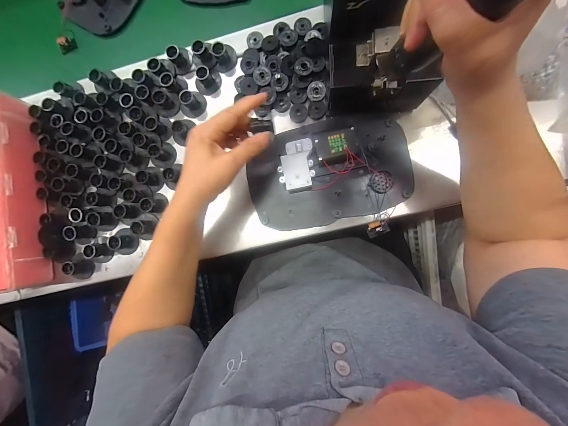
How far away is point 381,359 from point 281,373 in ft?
0.302

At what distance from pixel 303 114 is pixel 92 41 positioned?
403mm

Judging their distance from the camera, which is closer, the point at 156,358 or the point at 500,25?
the point at 500,25

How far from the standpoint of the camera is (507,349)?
0.621ft

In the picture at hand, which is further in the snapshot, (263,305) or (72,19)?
(72,19)

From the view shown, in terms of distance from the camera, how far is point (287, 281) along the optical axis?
401mm

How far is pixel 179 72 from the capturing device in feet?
1.295

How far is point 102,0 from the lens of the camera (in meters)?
0.403

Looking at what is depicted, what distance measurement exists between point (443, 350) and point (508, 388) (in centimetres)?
4.4

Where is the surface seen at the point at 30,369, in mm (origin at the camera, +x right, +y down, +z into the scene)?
(-558, 344, 538)

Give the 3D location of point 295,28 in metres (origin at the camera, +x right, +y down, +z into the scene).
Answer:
(0.018, -0.276, 0.366)

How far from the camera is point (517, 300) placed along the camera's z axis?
217 mm

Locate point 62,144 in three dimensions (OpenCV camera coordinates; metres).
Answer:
(-0.351, -0.109, 0.388)

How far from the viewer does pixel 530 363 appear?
0.574 ft

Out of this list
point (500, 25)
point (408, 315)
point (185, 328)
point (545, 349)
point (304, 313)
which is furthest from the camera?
point (185, 328)

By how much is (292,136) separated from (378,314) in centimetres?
26.2

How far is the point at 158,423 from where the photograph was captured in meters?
0.184

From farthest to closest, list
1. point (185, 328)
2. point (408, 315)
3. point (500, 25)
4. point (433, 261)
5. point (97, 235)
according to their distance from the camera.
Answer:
point (433, 261) → point (97, 235) → point (185, 328) → point (408, 315) → point (500, 25)

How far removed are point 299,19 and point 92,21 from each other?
1.137ft

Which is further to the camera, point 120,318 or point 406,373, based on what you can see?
point 120,318

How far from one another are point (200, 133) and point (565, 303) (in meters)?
0.354

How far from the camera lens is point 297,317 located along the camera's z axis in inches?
10.52

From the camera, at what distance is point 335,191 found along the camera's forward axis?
0.357 metres
